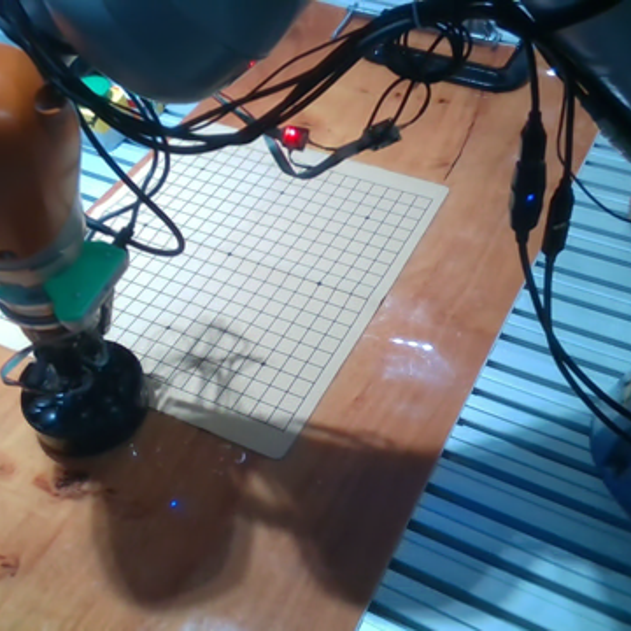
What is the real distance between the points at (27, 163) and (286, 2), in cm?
20.2
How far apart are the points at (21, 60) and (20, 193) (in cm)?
9.2
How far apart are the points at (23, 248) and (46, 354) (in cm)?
20.0
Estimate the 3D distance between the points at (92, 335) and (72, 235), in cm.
20.7
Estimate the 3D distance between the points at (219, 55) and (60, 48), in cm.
19.7
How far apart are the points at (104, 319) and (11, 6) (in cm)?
36.6
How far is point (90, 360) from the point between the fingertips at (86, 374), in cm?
1.6
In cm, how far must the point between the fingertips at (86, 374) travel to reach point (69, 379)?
5.4
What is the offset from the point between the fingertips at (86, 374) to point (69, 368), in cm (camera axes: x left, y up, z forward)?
0.1, 0.9, -5.3
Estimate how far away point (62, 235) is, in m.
0.625
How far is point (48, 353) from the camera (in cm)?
77.3
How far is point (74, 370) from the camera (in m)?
0.831
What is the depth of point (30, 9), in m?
0.557
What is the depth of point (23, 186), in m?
0.537
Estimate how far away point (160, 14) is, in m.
0.440
